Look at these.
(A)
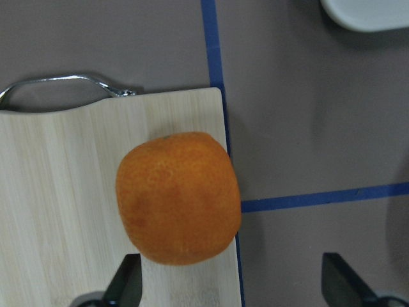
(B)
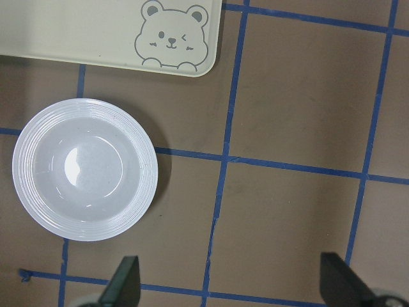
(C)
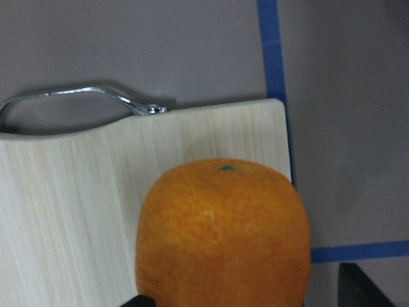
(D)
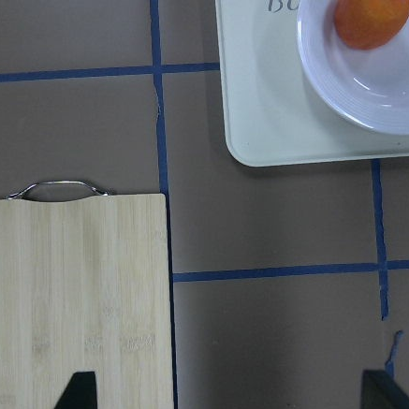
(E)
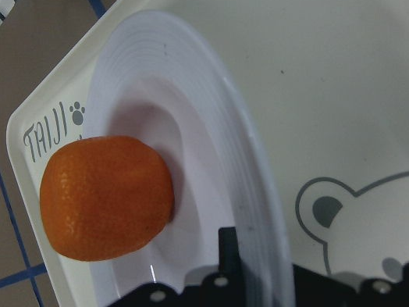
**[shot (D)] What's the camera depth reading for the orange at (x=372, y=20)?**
43.6cm from the camera.

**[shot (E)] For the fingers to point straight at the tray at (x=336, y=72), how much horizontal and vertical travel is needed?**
4.8cm right and 7.8cm up.

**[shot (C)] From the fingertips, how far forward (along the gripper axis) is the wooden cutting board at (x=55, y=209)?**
2.5cm more.

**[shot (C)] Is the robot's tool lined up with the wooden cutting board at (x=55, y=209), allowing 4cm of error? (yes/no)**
No

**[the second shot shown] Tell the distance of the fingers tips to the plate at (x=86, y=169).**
38.3cm, roughly.

